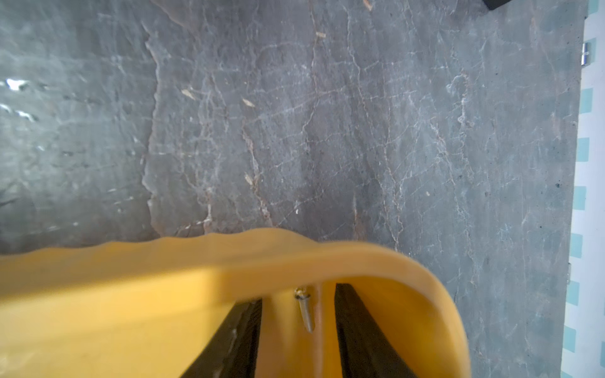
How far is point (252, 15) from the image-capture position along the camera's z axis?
0.317 feet

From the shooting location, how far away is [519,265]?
0.697ft

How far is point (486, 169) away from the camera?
18.1 centimetres

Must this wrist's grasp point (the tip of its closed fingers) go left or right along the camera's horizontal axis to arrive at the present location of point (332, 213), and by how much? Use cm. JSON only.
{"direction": "right", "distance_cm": 1.9}

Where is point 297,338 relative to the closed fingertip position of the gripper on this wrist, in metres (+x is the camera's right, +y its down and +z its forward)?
(-0.001, 0.024, 0.014)

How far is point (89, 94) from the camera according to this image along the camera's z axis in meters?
0.075

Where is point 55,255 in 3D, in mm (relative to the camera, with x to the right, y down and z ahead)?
(-80, 23, 70)

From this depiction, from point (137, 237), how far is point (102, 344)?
0.119 feet

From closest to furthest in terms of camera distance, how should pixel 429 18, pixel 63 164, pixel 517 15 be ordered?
pixel 63 164
pixel 429 18
pixel 517 15

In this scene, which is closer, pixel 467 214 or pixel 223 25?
pixel 223 25

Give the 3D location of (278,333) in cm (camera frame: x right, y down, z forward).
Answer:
(-0.9, 6.9, 10.4)

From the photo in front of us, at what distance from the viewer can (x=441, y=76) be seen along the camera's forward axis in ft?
0.501

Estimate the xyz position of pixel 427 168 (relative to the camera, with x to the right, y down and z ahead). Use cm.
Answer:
(9.2, -1.0, 15.0)

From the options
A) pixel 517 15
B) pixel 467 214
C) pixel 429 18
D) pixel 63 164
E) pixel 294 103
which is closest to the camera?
pixel 63 164

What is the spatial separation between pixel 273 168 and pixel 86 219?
72mm

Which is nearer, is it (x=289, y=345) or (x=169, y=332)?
(x=169, y=332)

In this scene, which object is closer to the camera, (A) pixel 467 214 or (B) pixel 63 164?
(B) pixel 63 164

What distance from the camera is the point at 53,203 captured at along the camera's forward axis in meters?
0.072

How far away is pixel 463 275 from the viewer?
17.3cm

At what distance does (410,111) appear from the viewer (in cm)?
14.1

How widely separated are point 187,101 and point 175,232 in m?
0.050

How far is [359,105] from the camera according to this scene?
0.123 m

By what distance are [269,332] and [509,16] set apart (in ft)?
0.985

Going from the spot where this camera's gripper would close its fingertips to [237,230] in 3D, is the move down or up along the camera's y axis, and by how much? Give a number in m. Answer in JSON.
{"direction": "up", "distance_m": 0.030}

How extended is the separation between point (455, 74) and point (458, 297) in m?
0.163

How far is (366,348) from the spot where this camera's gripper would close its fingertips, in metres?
0.037

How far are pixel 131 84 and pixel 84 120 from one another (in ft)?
0.065
